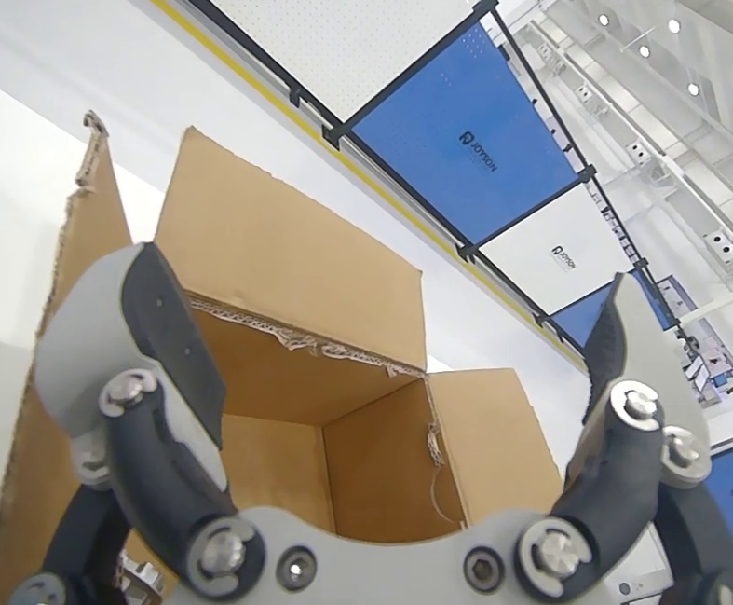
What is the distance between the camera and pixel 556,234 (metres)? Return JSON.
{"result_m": 3.4}
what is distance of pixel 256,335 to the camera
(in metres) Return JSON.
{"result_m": 0.3}
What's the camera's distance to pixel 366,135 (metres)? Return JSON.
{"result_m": 2.6}
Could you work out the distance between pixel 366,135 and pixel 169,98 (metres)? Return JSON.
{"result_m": 1.3}
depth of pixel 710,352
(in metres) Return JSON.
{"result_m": 5.4}
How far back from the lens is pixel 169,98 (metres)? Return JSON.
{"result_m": 1.6}
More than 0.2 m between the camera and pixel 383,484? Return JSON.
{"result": true}
